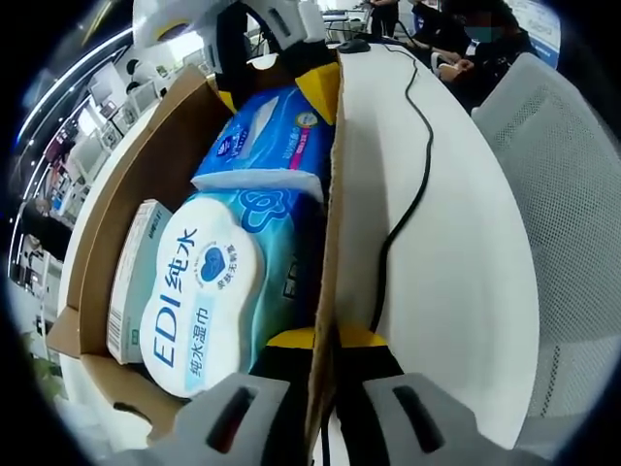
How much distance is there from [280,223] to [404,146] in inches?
6.10

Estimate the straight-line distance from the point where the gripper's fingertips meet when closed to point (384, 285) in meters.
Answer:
0.046

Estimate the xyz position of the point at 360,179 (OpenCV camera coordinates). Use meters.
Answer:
(0.032, -0.049, 0.167)

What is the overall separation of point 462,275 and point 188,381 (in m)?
0.176

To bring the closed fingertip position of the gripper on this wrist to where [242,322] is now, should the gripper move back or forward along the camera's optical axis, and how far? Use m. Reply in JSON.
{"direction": "back", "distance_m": 0.051}

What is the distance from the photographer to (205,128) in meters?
0.172

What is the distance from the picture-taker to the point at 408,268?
13.0cm

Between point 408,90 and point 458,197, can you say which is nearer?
point 458,197

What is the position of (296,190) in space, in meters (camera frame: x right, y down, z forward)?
(-0.015, -0.026, 0.112)

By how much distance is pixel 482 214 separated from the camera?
138 millimetres

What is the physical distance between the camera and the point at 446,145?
0.578ft

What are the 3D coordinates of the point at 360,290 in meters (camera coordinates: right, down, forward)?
(0.024, 0.035, 0.128)

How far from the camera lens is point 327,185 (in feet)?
0.396

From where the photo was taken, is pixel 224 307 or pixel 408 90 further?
pixel 408 90

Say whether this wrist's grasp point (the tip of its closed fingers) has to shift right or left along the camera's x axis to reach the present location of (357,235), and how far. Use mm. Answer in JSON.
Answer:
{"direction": "right", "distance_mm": 27}

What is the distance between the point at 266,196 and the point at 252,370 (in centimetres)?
8.7

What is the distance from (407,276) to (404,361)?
5.7 cm

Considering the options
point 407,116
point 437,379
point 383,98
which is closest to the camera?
point 437,379

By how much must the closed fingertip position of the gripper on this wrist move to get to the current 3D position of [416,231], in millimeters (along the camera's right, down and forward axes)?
(72, -54, 16)

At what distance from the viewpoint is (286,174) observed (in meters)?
0.111

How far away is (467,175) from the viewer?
15.6 cm

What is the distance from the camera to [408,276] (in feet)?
0.418

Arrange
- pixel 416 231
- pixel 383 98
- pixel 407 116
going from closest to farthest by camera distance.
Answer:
pixel 416 231 < pixel 407 116 < pixel 383 98

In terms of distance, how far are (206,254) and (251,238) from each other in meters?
0.024

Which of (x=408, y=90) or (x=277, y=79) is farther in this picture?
(x=408, y=90)

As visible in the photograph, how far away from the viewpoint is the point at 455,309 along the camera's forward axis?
0.368 feet

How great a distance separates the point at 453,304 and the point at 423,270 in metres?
0.033
